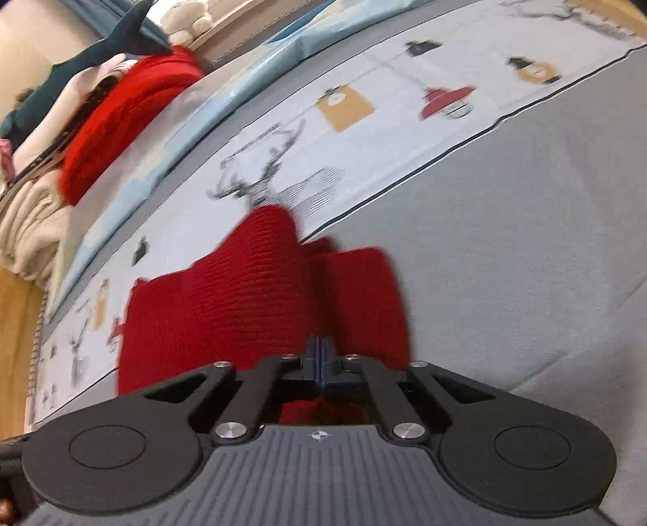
The surface at (237, 409) and the light blue sheet at (226, 105): which of them is farther from the lens? light blue sheet at (226, 105)
whats closer to the camera the surface at (429, 141) or the surface at (512, 272) surface at (512, 272)
From the camera's point of view, how much farther is the surface at (205, 24) than the surface at (509, 223) in inches? Leave out the unit. 26.3
How far does the surface at (327, 150) lie from the point of view of this shot in inches? Leave out the unit. 13.4
Could you work out the distance between the light blue sheet at (226, 105) and the surface at (429, 141) in inches? Leave out the unit. 18.8
I'd like the distance from the camera to the surface at (264, 35). Measure in inches. Leave out the unit. 33.1
